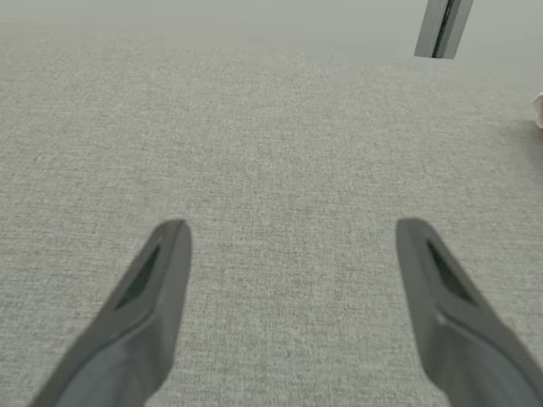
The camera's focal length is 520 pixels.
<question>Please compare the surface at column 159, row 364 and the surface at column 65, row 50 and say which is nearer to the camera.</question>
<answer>The surface at column 159, row 364.</answer>
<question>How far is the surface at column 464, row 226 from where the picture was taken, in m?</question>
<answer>0.248 meters.</answer>
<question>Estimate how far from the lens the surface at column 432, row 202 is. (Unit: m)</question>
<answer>0.261 meters.</answer>
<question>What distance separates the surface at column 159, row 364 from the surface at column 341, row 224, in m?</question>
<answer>0.168 meters.</answer>
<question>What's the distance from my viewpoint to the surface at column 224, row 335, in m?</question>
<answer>0.195 meters.</answer>
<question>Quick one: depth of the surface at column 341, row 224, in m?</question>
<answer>0.243 meters.</answer>
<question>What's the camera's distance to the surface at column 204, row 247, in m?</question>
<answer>0.227 meters.</answer>
